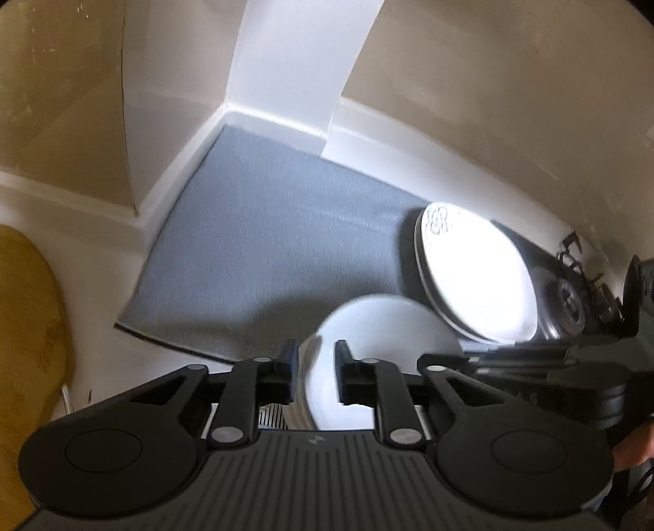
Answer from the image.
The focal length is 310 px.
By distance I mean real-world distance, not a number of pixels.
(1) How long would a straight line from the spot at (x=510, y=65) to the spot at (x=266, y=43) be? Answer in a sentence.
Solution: The estimated distance from the spot at (x=266, y=43) to the spot at (x=510, y=65) is 39.9 cm.
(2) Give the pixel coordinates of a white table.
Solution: (x=94, y=253)
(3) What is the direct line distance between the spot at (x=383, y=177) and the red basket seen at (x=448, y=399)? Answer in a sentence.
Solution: This image doesn't seem to have a red basket in it.
